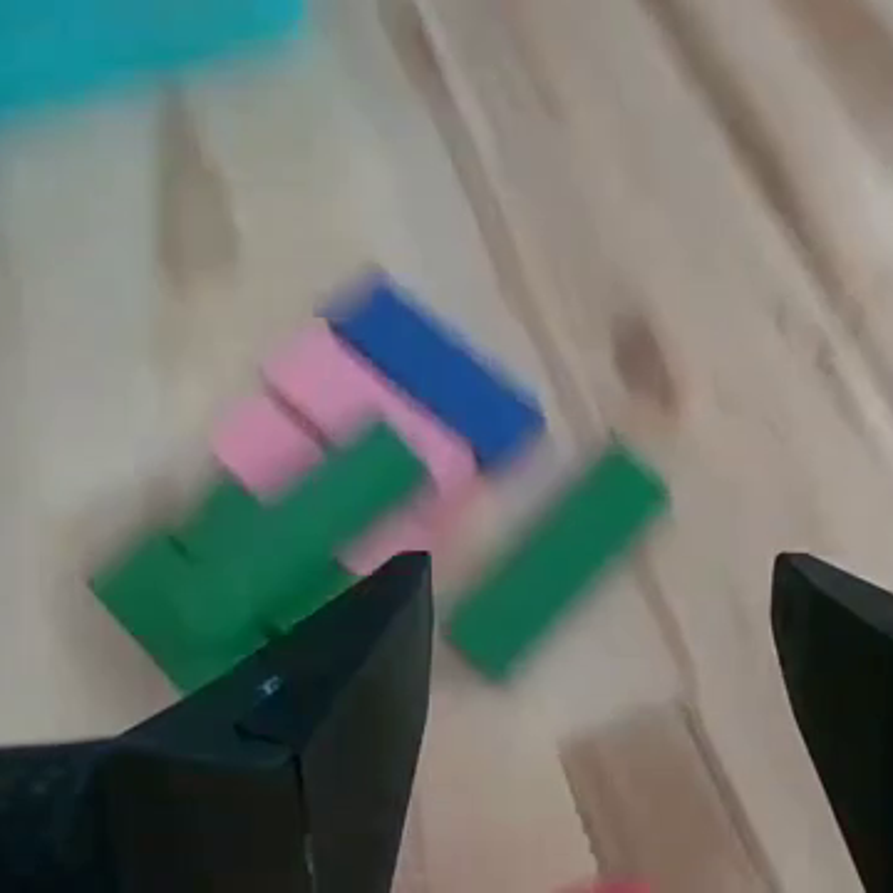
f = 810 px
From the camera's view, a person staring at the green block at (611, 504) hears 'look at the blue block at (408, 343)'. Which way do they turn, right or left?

left

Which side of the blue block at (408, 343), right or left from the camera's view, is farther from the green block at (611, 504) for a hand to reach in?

left

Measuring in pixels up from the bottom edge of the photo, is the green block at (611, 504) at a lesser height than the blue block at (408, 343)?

yes

